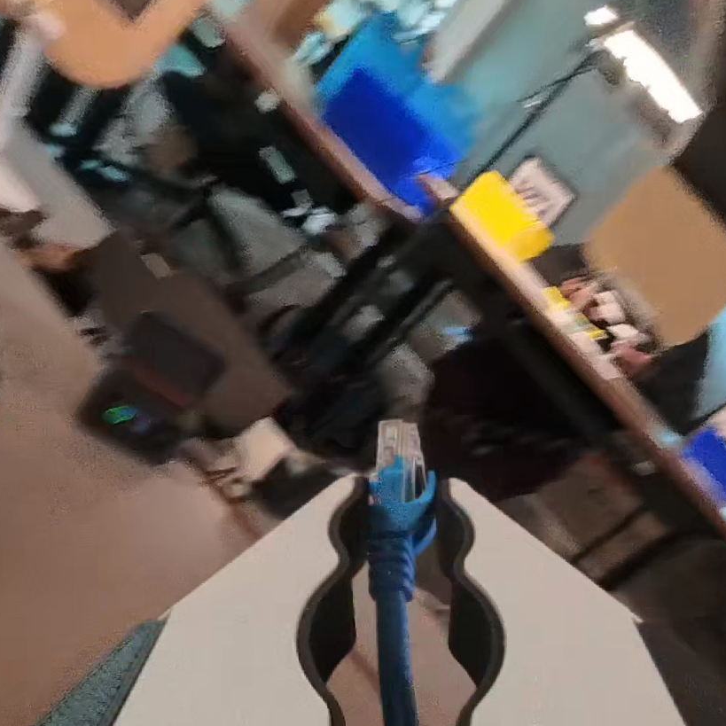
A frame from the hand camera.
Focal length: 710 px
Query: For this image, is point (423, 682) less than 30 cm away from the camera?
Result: no
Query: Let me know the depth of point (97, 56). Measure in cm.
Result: The depth is 67.2 cm.
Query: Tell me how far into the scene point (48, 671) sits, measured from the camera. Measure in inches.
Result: Maybe 14.8 in.
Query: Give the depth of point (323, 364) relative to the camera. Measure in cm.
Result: Around 232.9 cm.
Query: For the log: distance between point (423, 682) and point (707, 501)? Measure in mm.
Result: They're about 1193 mm apart.
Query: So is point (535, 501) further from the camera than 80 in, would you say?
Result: yes
